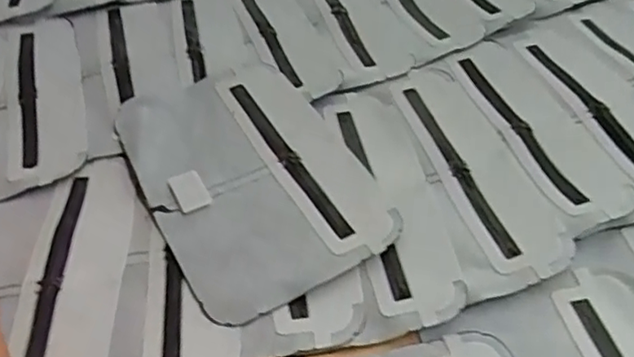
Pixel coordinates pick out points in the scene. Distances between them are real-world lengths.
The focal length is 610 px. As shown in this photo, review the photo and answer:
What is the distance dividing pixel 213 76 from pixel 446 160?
18.4 centimetres

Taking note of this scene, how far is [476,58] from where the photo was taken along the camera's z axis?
1.546 feet

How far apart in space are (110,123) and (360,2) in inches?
9.13

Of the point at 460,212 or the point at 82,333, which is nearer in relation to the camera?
the point at 82,333

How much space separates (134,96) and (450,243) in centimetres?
24.9

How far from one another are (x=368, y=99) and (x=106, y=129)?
0.610 feet

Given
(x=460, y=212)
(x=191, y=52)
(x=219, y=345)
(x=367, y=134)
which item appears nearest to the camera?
(x=219, y=345)

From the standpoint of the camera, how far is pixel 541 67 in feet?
1.536

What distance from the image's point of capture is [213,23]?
1.656ft

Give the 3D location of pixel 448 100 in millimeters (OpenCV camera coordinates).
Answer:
(96, -57, 448)

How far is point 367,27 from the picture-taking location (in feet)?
1.624

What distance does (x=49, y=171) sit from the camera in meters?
0.395

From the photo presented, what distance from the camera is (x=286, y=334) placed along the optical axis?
0.328m

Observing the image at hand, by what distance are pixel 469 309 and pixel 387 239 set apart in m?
0.060

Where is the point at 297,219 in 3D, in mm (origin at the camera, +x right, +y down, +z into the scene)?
(-12, 25, 368)

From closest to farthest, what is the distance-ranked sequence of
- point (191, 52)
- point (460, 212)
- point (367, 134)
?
point (460, 212) → point (367, 134) → point (191, 52)

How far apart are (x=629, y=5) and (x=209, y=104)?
0.373 metres

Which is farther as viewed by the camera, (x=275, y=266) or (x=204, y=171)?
(x=204, y=171)

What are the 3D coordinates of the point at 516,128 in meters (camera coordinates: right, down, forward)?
(0.135, -0.034, 0.414)

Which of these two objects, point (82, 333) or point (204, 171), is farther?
point (204, 171)

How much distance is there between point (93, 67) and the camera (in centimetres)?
46.3

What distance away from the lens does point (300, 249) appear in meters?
0.355

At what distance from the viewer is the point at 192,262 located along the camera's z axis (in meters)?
0.351
